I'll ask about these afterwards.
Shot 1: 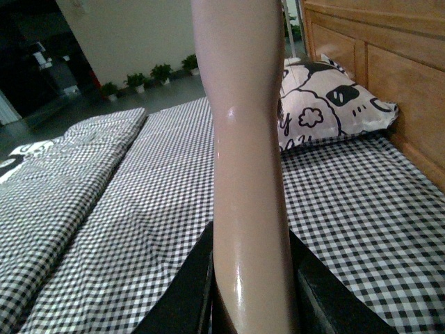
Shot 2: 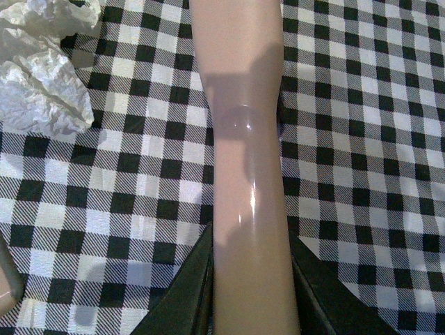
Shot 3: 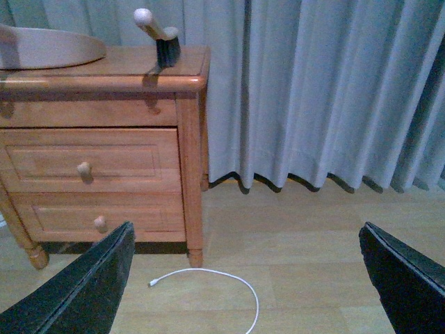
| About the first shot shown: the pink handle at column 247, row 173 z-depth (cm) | 9 |
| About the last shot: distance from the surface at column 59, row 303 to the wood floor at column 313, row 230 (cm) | 86 |
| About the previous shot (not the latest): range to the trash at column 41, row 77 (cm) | 11 |
